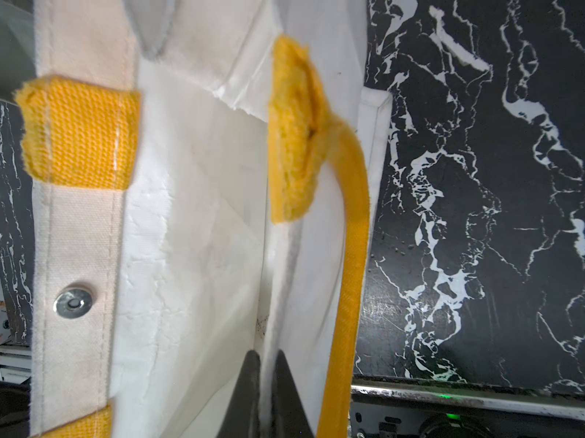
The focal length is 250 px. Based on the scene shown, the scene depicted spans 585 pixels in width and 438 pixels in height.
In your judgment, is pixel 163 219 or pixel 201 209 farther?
pixel 201 209

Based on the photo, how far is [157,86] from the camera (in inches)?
3.79

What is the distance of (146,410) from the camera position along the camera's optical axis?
0.451 ft

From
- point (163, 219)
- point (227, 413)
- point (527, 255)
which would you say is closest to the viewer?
point (227, 413)

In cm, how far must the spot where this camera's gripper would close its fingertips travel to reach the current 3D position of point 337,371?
6.8

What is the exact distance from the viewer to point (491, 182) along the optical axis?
0.240m

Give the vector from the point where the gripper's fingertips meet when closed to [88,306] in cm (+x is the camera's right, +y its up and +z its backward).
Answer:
(-8.3, 1.5, -0.7)

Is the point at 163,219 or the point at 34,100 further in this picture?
the point at 163,219

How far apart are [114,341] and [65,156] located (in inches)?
3.31

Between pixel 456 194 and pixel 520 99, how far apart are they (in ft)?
0.277

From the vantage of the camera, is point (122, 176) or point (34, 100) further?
point (122, 176)

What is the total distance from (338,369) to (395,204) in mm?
170

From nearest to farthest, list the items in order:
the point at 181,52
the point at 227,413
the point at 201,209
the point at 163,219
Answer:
the point at 227,413
the point at 181,52
the point at 163,219
the point at 201,209

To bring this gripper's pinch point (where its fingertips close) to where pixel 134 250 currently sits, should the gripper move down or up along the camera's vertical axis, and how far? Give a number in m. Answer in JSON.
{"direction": "up", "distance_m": 0.037}

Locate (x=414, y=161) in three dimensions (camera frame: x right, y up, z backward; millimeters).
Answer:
(118, 52, -255)

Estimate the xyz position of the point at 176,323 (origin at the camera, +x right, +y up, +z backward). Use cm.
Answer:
(-7.1, -6.0, -14.3)

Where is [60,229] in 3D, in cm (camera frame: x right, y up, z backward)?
(-9.4, -0.4, -9.0)

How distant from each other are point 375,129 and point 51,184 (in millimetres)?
255

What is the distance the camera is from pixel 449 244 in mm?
253

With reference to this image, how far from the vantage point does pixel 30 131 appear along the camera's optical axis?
79mm

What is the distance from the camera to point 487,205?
24.2 centimetres

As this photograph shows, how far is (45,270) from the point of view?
3.54 inches

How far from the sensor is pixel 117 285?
0.356ft

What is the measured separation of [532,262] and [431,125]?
5.62 inches

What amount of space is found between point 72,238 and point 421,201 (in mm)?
273

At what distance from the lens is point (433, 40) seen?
0.243 meters

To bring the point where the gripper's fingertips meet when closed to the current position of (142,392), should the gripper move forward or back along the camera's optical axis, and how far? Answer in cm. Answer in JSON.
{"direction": "forward", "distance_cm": 3.8}
